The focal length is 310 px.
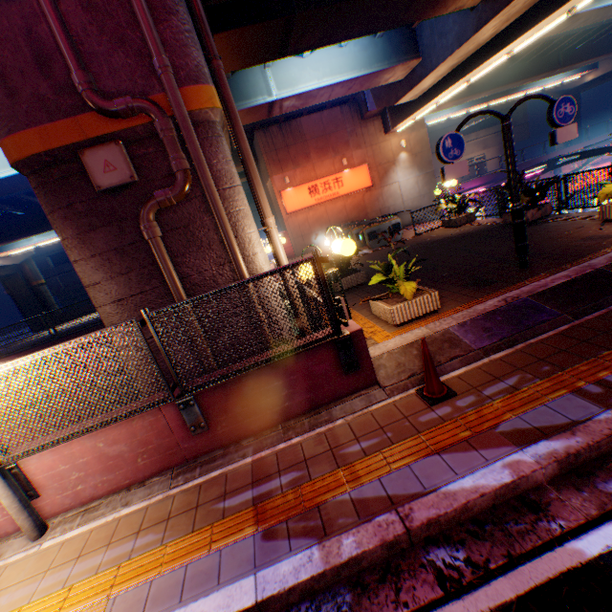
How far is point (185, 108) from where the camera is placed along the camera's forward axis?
4535 mm

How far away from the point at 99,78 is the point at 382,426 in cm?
626

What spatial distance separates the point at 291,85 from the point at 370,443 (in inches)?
593

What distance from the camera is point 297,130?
68.8 ft

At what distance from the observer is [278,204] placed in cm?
2178

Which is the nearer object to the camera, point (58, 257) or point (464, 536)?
point (464, 536)

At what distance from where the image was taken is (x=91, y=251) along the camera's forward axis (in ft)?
16.2

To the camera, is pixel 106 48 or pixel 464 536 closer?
pixel 464 536

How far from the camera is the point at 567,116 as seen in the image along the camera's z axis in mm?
6320

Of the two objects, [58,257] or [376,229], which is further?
[58,257]

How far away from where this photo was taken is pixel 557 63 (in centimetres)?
2716

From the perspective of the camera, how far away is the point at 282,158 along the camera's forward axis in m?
21.2

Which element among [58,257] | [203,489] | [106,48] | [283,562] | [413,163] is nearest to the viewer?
[283,562]

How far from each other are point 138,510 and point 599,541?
4.70 meters

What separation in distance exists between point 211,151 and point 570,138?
7.32 meters

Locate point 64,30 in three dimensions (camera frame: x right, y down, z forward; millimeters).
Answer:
(-3178, -3631, 4027)

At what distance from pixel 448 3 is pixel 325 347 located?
42.7 ft

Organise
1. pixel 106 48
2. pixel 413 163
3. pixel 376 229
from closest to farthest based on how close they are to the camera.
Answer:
pixel 106 48
pixel 376 229
pixel 413 163

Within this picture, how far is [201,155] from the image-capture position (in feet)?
15.3

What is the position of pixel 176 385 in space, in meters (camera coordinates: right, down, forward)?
(-1.75, 1.08, 4.14)

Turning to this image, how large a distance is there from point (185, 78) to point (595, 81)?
5191 cm

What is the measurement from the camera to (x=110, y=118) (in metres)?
4.40

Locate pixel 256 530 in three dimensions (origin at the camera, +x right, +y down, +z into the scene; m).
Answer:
(-0.50, 2.27, 3.10)
